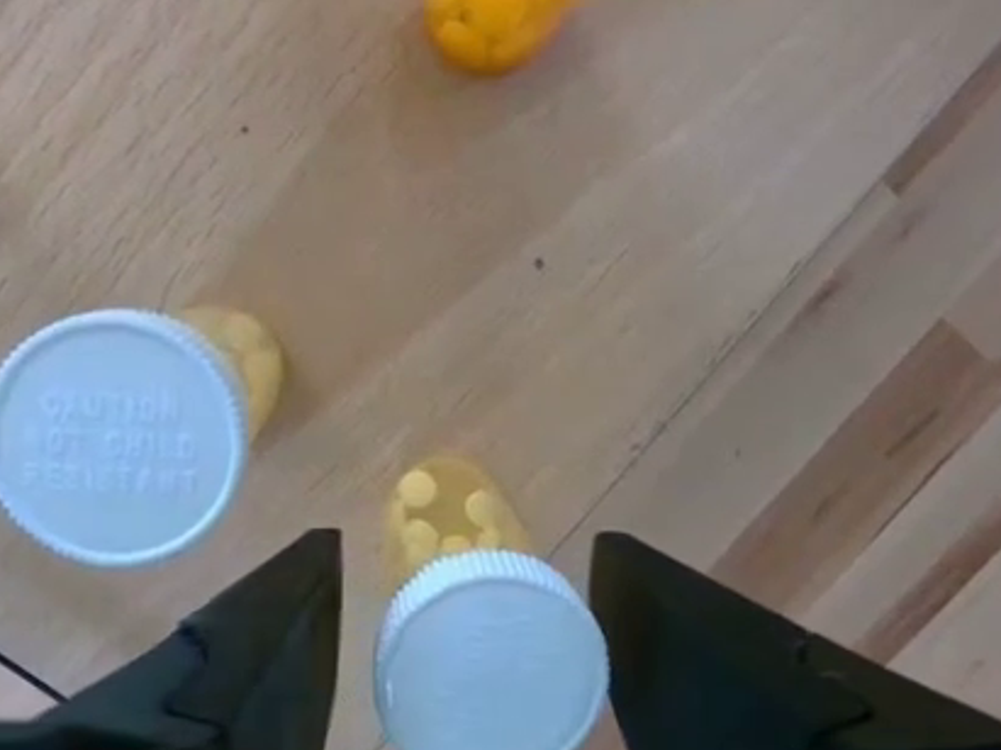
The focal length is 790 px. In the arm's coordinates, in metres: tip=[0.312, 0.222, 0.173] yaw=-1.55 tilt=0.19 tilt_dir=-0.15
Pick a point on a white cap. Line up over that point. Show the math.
White cap: at (493, 670)
Spot straight below the gripper: (482, 570)
Error right in the picture ≈ -0.002 m
Error up in the picture ≈ -0.002 m
Picture right, in the arm's axes = (cos(yaw), sin(yaw)) = (cos(-1.55), sin(-1.55)) = (0.021, -1.000)
Picture up, in the arm's axes = (-sin(yaw), cos(yaw)) = (1.000, 0.021)
Move = error right · picture right + error up · picture up = -0.002 · (0.021, -1.000) + (-0.002) · (1.000, 0.021) = (-0.002, 0.002) m
Target = tip + move = (0.312, 0.222) + (-0.002, 0.002) = (0.310, 0.224) m
Distance to move = √((-0.002)² + 0.002²) = 0.003 m
Lined up already (within 0.02 m)? 0.003 < 0.02, so yes
